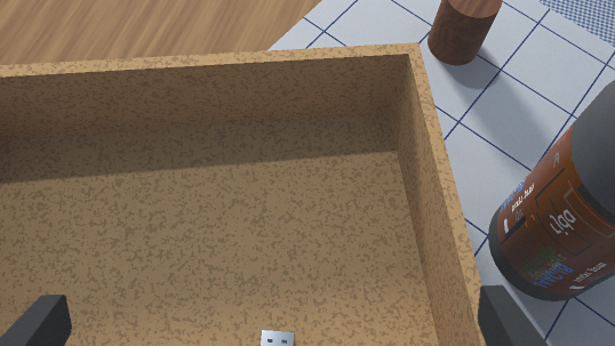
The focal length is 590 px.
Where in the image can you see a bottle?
(605, 188)

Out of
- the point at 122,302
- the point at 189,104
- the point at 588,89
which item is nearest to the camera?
the point at 122,302

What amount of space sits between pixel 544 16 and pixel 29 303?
370mm

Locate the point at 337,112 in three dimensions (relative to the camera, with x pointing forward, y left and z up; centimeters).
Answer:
(35.5, -1.8, 3.6)

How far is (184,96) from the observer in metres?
0.32

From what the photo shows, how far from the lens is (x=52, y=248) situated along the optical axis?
31.4 centimetres

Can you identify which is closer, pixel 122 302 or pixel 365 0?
pixel 122 302

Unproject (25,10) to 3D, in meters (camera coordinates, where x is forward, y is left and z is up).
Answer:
(0.389, 0.182, 0.105)

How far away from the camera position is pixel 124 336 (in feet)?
0.97

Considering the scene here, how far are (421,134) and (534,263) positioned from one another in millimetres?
85

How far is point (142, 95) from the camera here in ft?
1.04

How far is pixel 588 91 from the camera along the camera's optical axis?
0.38 m

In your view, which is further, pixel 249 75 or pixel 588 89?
pixel 588 89

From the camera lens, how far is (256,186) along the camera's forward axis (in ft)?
1.10

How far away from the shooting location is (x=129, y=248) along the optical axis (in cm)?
31.6

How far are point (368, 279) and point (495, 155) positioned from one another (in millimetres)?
114

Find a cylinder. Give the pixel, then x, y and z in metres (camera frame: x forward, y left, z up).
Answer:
(463, 18), at (0.349, -0.093, 0.092)

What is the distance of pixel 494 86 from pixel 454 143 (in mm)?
54

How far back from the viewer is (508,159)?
0.36m
